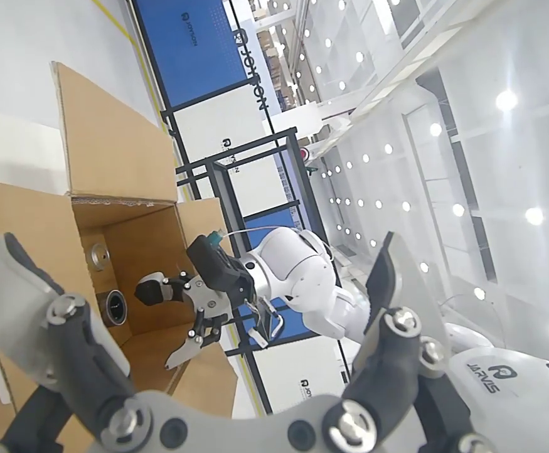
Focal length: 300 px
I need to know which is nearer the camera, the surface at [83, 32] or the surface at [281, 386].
The surface at [83, 32].
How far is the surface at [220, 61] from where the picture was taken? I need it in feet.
About 10.3 feet.
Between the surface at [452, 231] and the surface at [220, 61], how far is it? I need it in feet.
About 15.4 feet.
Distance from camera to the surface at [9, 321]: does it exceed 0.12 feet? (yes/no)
Yes.
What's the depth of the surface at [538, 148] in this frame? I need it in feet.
About 13.2 feet.
